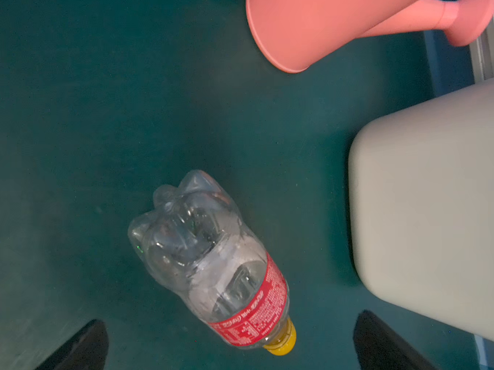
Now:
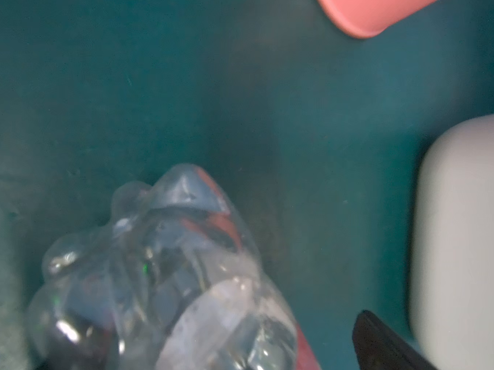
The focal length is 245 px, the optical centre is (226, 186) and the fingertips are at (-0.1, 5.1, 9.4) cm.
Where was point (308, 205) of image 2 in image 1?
[271, 189]
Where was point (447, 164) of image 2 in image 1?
[363, 149]
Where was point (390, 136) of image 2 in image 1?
[323, 136]
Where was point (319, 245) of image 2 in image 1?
[282, 216]
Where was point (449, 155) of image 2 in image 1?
[363, 143]
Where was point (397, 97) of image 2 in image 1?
[325, 108]
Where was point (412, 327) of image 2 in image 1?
[357, 269]
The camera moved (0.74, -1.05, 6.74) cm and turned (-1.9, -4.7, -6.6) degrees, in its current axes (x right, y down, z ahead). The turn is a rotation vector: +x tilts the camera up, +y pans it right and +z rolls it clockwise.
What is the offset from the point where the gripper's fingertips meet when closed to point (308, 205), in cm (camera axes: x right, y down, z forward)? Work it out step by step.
Match in image 1: (271, 189)
Lens distortion: small
Without the rotation = (271, 189) rotated by (1.9, 4.7, 6.6) degrees = (292, 187)
Parallax in y = 187 - 205 = -18 px
Pixels from centre = 187 - 186 = 1 px
Depth = (focal length × move down - pixels from centre × move ahead) / parallax = (245 × (-1.05) - 1 × 6.74) / (-18) = (-257.25 - 6.74) / (-18) = -263.99 / (-18) = 14.7 cm
Right of the camera = (x - centre x) × depth / focal length = (308 - 226) × 14.7 / 245 = 4.9 cm
Down from the camera = (y - centre y) × depth / focal length = (205 - 186) × 14.7 / 245 = 1.1 cm
From the fingertips = (right, down, depth) - fingertips = (4.9, 1.1, 14.7) - (-0.1, 5.1, 9.4) = (5.0, -4.0, 5.3) cm
Is that point where the fingertips would close? no
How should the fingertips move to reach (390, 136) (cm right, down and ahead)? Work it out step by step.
Match in image 1: (323, 136)
Lens distortion: small
Without the rotation = (323, 136) rotated by (1.9, 4.7, 6.6) degrees = (354, 139)
Parallax in x = 354 - 390 = -36 px
Pixels from centre = 354 - 226 = 128 px
Depth = (focal length × move right - pixels from centre × move ahead) / parallax = (245 × 0.74 - 128 × 6.74) / (-36) = (181.3 - 862.72) / (-36) = -681.42 / (-36) = 18.9 cm
Right of the camera ≈ 12.6 cm
Down from the camera ≈ -3.7 cm
From the fingertips = (right, down, depth) - fingertips = (12.6, -3.7, 18.9) - (-0.1, 5.1, 9.4) = (12.7, -8.8, 9.5) cm
Is that point where the fingertips would close? no
